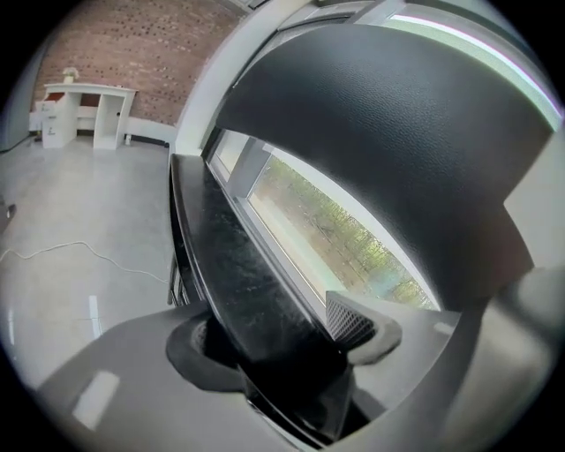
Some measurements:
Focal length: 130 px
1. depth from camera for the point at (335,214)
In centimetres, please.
The point at (335,214) appears at a camera distance of 47.1 centimetres.
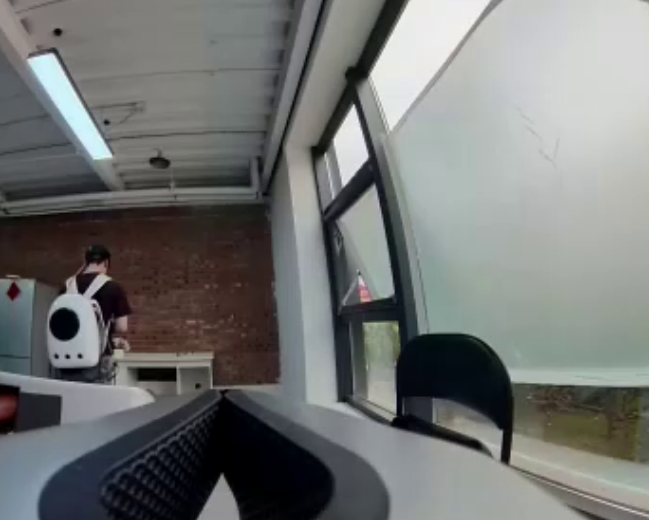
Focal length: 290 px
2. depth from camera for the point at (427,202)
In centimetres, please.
The point at (427,202) appears at a camera distance of 138.2 centimetres.
